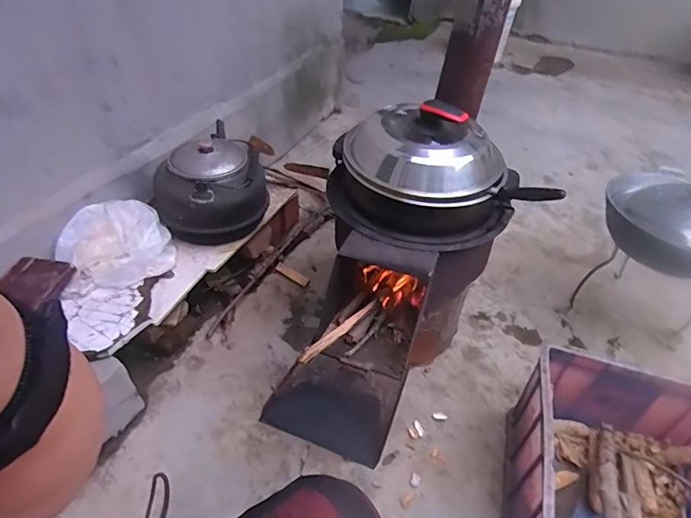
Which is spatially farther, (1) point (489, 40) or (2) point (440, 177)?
(1) point (489, 40)

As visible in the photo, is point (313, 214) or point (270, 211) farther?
point (313, 214)

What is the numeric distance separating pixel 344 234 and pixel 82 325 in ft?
1.746

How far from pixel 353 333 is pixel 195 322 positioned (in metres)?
0.477

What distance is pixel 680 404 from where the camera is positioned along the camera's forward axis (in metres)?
0.853

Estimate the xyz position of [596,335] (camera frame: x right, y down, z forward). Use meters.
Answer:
(0.642, 0.195, 1.177)

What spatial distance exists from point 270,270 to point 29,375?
115.5 centimetres

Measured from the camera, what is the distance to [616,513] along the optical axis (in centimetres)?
74.7

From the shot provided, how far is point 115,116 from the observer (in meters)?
1.103

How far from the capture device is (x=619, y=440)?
0.918 metres

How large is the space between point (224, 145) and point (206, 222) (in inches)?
7.89

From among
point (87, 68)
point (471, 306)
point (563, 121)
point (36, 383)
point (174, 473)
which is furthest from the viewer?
point (563, 121)

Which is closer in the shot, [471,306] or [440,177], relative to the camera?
[440,177]

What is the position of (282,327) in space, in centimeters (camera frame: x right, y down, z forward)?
(-15.8, 17.0, 115.3)

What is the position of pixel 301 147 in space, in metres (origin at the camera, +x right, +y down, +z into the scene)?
(-0.175, -0.443, 1.833)

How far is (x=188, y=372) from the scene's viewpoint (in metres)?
1.052

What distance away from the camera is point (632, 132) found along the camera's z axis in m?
2.093

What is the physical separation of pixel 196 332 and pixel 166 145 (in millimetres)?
526

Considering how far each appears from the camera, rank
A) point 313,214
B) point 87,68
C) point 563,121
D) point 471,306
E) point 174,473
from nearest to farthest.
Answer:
point 174,473
point 87,68
point 471,306
point 313,214
point 563,121

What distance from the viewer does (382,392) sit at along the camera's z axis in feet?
2.482

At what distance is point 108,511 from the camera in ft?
2.626

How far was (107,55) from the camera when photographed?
39.70 inches

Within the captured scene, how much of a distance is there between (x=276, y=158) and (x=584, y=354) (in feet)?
4.049
